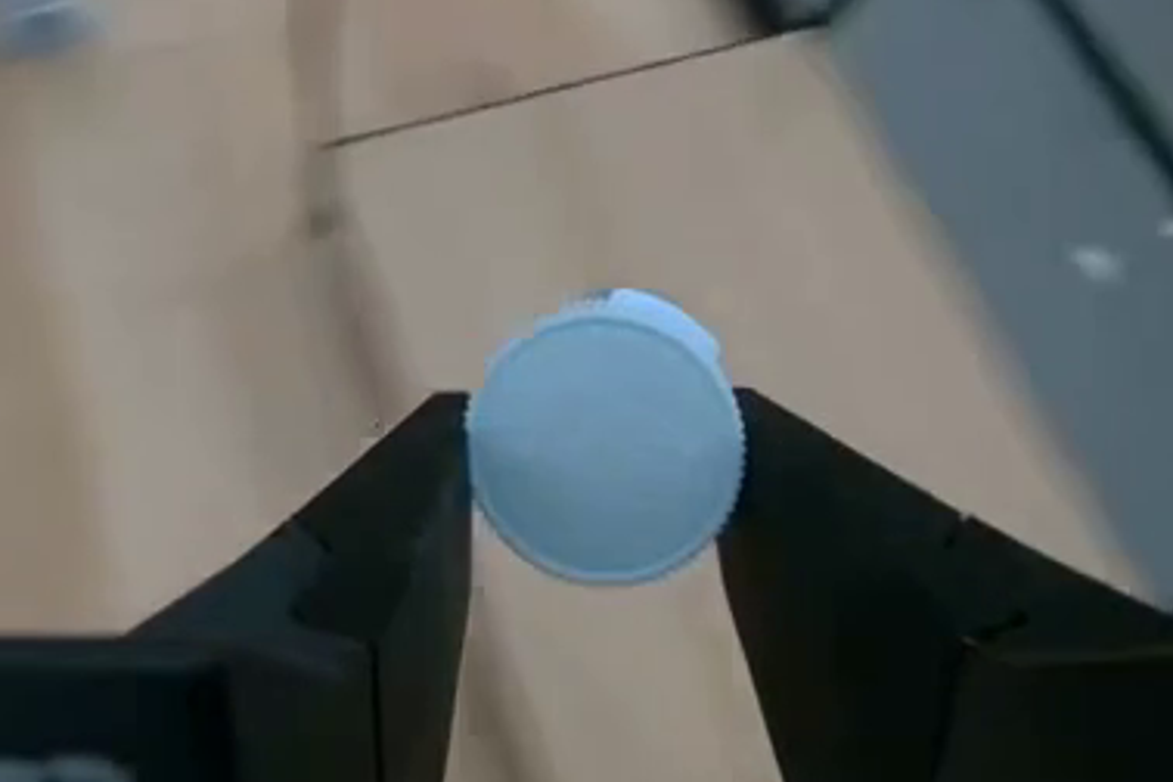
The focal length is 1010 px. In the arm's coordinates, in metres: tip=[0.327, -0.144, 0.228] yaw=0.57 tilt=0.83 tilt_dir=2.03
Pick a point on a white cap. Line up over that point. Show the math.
White cap: at (606, 439)
Where the gripper would land: (586, 427)
Offset right in the picture: about -0.001 m
Offset up in the picture: about -0.005 m
Picture right, in the arm's axes = (cos(yaw), sin(yaw)) = (cos(0.57), sin(0.57)) = (0.842, 0.540)
Picture up, in the arm's axes = (-sin(yaw), cos(yaw)) = (-0.540, 0.842)
Move = offset right * picture right + offset up * picture up = -0.001 * (0.842, 0.540) + (-0.005) * (-0.540, 0.842) = (0.002, -0.005) m
Goal = tip + move = (0.327, -0.144) + (0.002, -0.005) = (0.329, -0.149) m
Length of the move = sqrt(0.002^2 + (-0.005)^2) = 0.005 m
Lined up before moving (within 0.02 m)? 0.005 < 0.02, so yes
